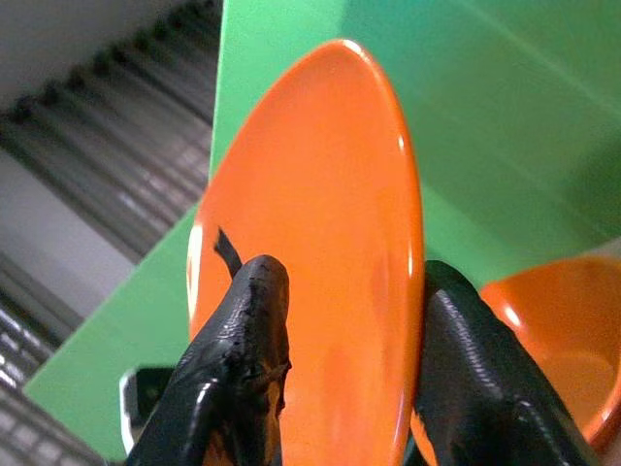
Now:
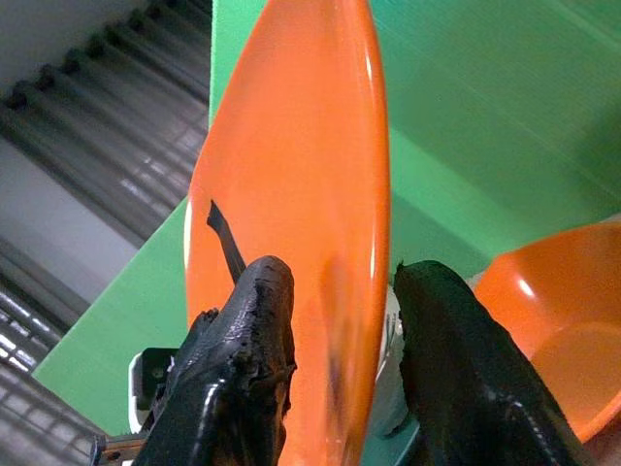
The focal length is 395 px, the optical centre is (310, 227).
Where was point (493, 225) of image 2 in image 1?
[484, 253]
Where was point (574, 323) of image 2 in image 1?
[560, 352]
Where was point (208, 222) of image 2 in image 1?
[215, 250]
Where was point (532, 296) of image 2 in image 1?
[519, 324]
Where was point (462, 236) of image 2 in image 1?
[454, 262]
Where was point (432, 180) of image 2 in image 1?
[426, 208]
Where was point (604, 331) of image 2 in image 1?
[587, 360]
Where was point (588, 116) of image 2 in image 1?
[571, 155]
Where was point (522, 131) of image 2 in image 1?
[511, 166]
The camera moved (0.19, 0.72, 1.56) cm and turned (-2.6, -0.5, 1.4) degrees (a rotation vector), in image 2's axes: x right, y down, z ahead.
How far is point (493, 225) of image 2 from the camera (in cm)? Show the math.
In image 1: (484, 253)
Lens distortion: small
Corrected for the turn = (484, 253) rotated by (2.6, 0.5, -1.4) degrees = (488, 231)
Disparity in y = 231 - 225 = 6 px, too small to triangulate
Depth by eye: about 44.6 cm
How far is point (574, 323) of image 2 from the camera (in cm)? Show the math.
In image 1: (560, 352)
Lens distortion: small
Corrected for the turn = (560, 352) rotated by (2.6, 0.5, -1.4) degrees = (564, 327)
Disparity in x = 564 - 574 = -10 px
Pixels from centre = 564 - 310 = 254 px
Depth = (focal length * move right - pixels from centre * move ahead) / disparity = (395 * 0.19 - 254 * 1.56) / (-10) = (75.05 - 396.24) / (-10) = -321.19 / (-10) = 32.1 cm
